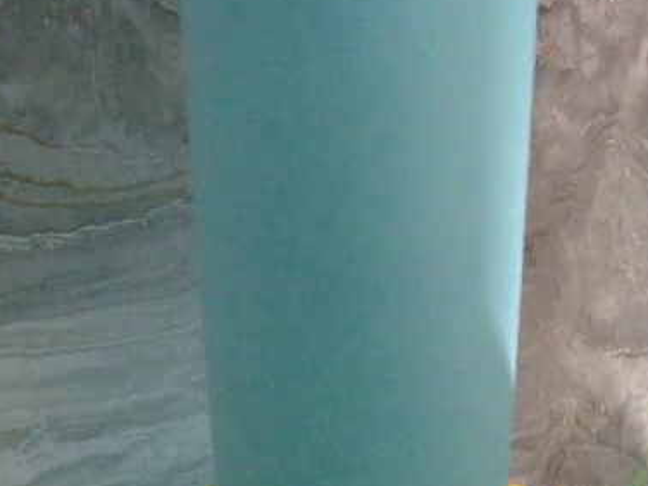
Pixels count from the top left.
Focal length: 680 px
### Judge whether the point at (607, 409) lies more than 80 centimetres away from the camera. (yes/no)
no

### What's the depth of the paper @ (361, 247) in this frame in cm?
4.8

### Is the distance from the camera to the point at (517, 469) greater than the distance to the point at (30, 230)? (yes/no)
yes

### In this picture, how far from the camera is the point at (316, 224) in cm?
4.8

